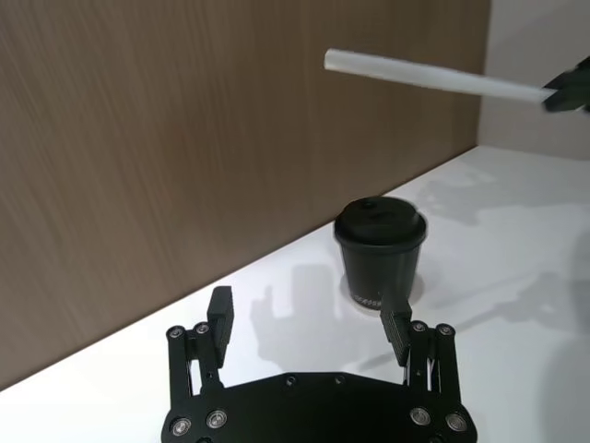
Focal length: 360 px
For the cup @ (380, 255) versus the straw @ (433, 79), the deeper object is the cup.
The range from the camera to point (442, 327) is 14 centimeters.
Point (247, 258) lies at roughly 49 centimeters from the camera.
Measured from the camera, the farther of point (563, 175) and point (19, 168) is point (563, 175).
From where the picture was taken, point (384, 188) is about 63 centimeters away.
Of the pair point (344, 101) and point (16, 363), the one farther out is point (344, 101).
